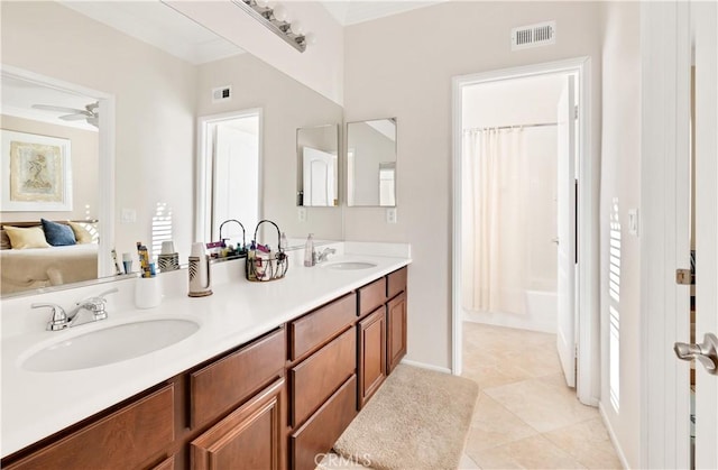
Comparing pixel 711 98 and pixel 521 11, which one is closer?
pixel 711 98

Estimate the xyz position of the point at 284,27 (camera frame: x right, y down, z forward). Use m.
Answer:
(-0.44, -1.23, 2.04)

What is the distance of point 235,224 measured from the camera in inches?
68.7

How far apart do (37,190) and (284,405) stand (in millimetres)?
1010

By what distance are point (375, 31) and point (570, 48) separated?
1.34 meters

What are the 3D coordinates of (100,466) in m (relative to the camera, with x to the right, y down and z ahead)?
(-0.49, 0.44, 0.65)

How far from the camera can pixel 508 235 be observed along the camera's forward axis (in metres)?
3.72

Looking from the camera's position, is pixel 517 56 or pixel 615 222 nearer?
pixel 615 222

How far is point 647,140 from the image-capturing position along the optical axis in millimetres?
1209

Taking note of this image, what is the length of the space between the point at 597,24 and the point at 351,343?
2.32 meters

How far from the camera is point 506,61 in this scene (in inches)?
88.8

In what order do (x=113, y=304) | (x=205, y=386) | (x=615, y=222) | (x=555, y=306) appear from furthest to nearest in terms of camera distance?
(x=555, y=306) → (x=615, y=222) → (x=113, y=304) → (x=205, y=386)

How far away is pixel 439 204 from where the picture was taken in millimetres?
2443

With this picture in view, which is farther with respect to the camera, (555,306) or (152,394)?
(555,306)

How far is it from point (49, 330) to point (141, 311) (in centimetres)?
24

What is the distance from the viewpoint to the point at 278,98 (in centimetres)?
208

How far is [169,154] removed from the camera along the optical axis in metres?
1.42

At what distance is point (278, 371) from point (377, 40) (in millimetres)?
2454

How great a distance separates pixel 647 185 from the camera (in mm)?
1221

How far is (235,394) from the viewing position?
0.99 meters

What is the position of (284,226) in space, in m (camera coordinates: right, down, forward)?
(-0.46, -0.06, 2.13)

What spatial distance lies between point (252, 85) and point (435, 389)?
6.98 ft

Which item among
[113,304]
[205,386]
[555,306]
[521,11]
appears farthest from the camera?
[555,306]
